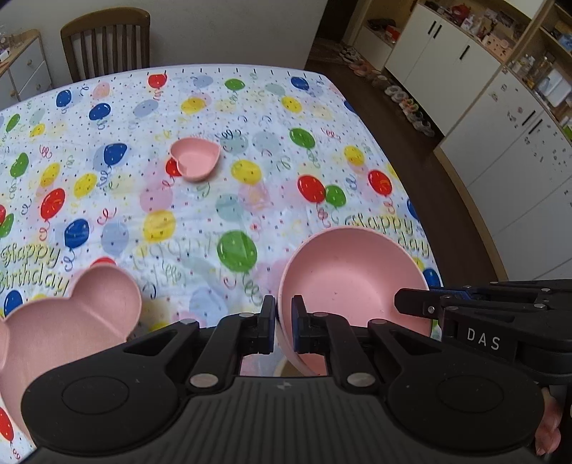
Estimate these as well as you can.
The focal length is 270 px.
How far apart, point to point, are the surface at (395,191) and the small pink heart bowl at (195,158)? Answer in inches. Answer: 12.5
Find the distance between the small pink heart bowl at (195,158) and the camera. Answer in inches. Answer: 13.6
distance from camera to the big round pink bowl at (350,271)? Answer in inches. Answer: 7.7
